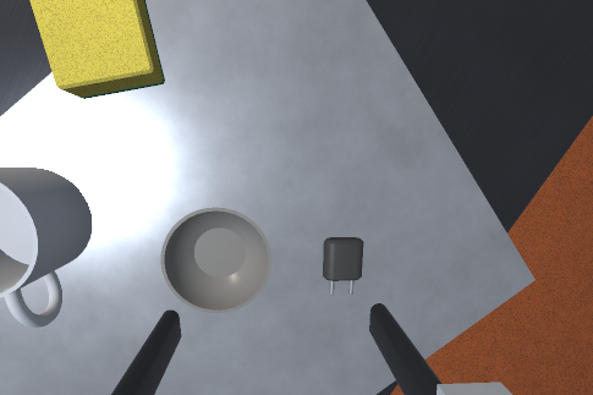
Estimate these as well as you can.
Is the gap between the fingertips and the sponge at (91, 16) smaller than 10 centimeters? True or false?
False
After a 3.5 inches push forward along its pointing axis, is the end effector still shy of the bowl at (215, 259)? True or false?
True
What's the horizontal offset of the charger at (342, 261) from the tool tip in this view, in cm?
Right 6.4 centimeters
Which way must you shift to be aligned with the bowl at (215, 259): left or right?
Left
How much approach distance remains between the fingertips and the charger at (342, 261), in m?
Around 0.148 meters
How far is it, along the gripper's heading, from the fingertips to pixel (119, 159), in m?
Around 0.160 meters
